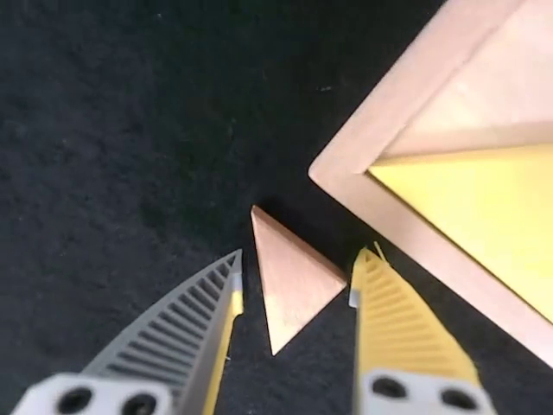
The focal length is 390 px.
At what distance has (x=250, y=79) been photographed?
0.11 meters

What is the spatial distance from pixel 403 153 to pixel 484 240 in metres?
0.03

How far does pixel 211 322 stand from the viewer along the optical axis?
95 millimetres

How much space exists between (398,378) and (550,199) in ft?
0.21

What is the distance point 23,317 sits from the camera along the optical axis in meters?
0.15

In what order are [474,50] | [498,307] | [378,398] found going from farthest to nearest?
[498,307] > [474,50] > [378,398]

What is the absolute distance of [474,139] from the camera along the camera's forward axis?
0.334 ft

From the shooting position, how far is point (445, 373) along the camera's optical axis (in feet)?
0.26

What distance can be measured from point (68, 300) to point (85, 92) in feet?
0.25

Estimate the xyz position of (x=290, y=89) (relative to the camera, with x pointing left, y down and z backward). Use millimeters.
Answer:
(-6, -30, -106)

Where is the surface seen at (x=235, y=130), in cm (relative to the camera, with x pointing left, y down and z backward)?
(0.9, -2.1, -11.2)

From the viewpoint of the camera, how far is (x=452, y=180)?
103mm

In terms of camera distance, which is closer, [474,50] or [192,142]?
[474,50]

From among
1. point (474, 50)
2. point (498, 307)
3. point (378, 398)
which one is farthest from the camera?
point (498, 307)

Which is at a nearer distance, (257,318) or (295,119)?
(295,119)

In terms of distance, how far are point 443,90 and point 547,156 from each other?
30 millimetres

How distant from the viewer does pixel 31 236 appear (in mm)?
136

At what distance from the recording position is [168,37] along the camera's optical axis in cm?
10.6

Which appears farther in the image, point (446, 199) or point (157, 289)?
point (157, 289)

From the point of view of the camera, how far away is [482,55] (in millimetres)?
94

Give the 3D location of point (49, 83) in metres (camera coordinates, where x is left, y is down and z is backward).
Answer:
(0.063, -0.035, -0.115)

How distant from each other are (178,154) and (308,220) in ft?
0.14

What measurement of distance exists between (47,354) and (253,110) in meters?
0.12
